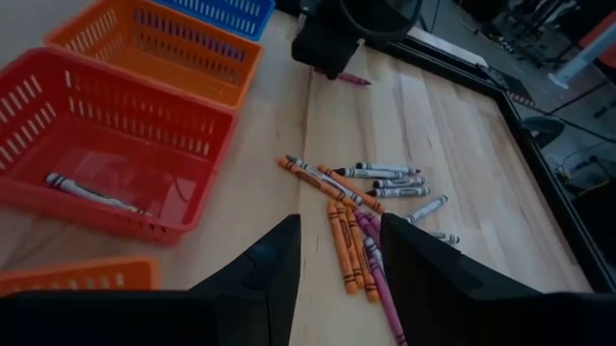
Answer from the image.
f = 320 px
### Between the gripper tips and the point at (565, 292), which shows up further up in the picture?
the gripper tips

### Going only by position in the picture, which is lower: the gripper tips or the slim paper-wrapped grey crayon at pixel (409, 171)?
the gripper tips

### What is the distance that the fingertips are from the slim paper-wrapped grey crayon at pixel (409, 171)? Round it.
roughly 0.30 metres

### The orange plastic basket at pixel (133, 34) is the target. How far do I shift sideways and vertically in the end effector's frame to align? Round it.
left 0.20 metres and up 0.08 metres

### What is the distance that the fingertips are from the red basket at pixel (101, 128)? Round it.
roughly 0.25 metres

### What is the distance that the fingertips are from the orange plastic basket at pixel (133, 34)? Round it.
roughly 0.34 metres

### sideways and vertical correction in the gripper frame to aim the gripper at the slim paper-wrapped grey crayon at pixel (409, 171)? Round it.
right 0.11 metres and down 0.08 metres

